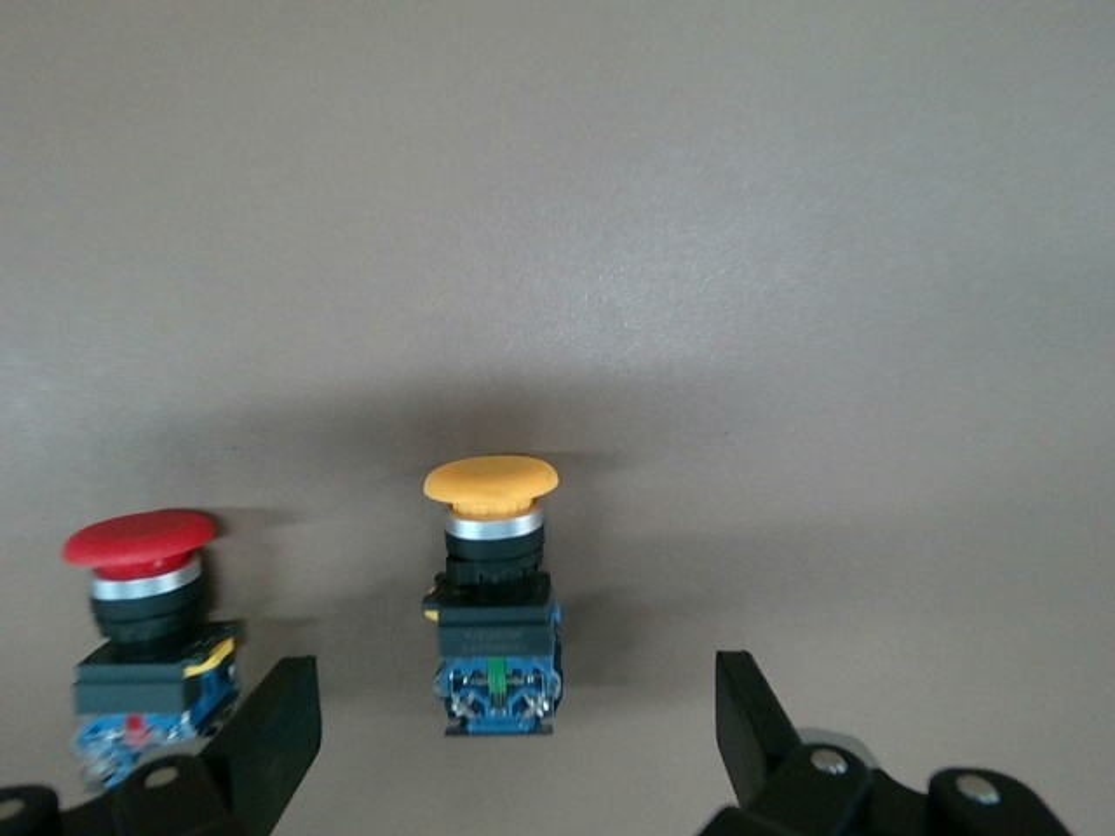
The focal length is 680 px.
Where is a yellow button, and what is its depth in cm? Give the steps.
Pixel: (485, 486)
Opposite edges: (426, 492), (558, 482)
Apparent size = √((558 − 426)² + (492 − 482)²) = 132 px
Actual size ≈ 3.8 cm
Depth = focal length × actual size ÷ apparent size = 680 × 3.8 ÷ 132 = 19.6 cm
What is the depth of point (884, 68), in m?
0.203
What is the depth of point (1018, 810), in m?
0.091
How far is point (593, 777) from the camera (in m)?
0.226
